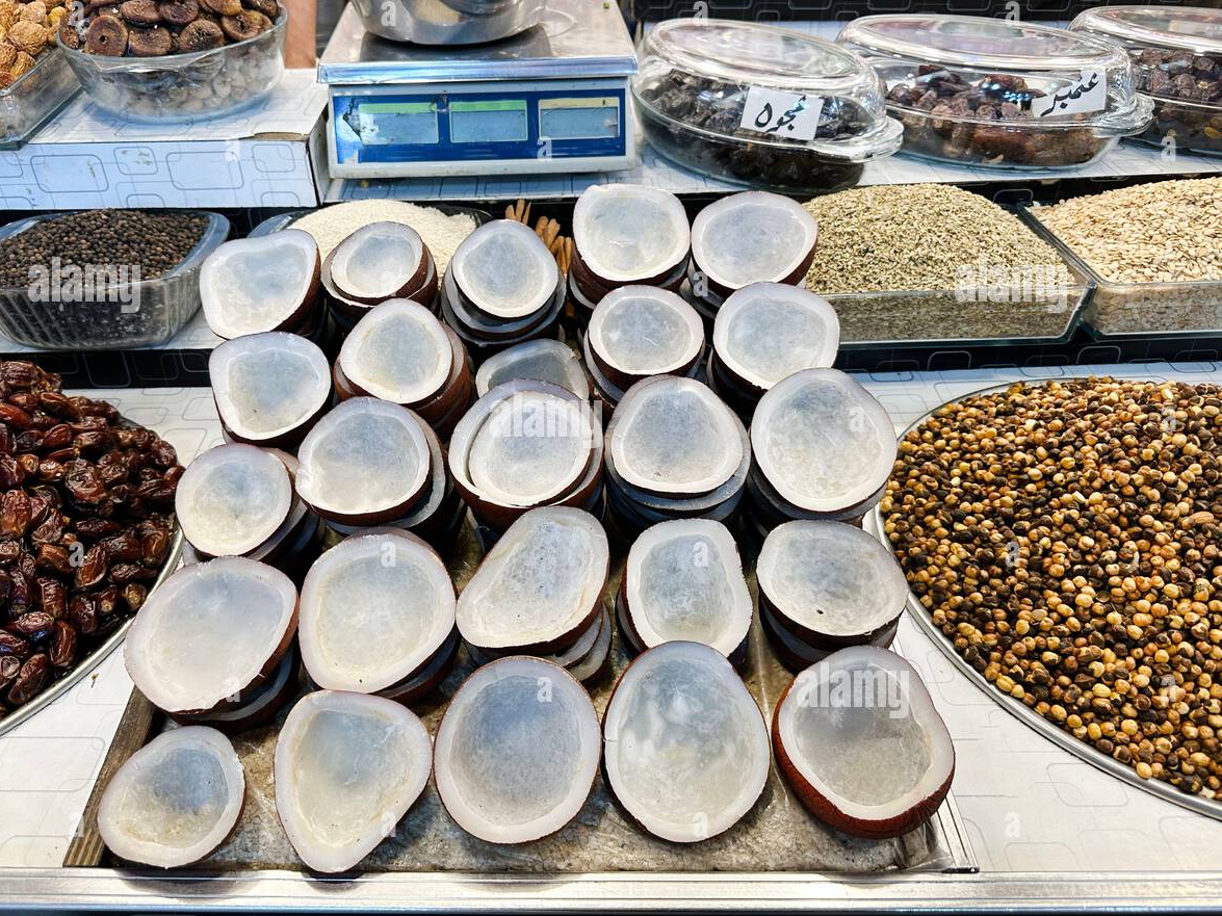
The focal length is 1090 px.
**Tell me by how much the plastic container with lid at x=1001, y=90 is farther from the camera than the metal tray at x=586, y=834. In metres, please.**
0.451 metres.

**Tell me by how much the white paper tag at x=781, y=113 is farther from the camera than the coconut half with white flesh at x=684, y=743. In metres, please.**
0.393 metres.

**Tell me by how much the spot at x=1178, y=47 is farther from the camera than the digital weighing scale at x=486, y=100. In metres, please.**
0.147 metres.

